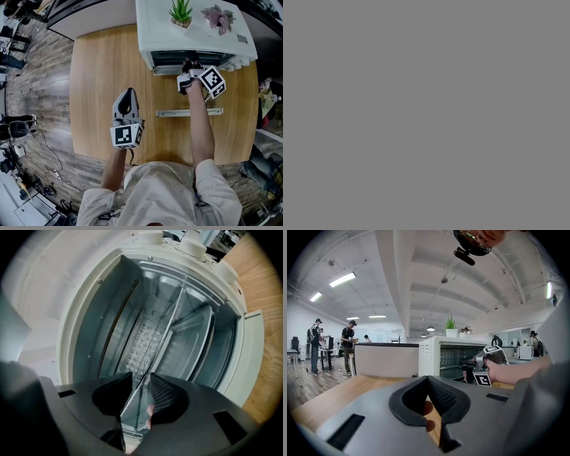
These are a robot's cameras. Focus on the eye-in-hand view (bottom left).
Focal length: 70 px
- Compare the depth of the baking tray at pixel x=150, y=351 and pixel x=163, y=382; which is closer to the camera?
= pixel x=163, y=382
- Which is farther away in this picture, pixel x=179, y=282 or pixel x=192, y=312?
= pixel x=192, y=312
- Tell me whether pixel x=160, y=329 is closer to the camera than pixel x=190, y=302. Answer yes or no.
= No.
- Pixel x=200, y=309: more than 6.3 inches from the lens or not? Answer yes or no.
= No.
- Quick one: depth of pixel x=143, y=289? [inches]
= 4.6
- What is the direct line distance between pixel x=190, y=302 and pixel x=192, y=312? [inches]
= 1.3
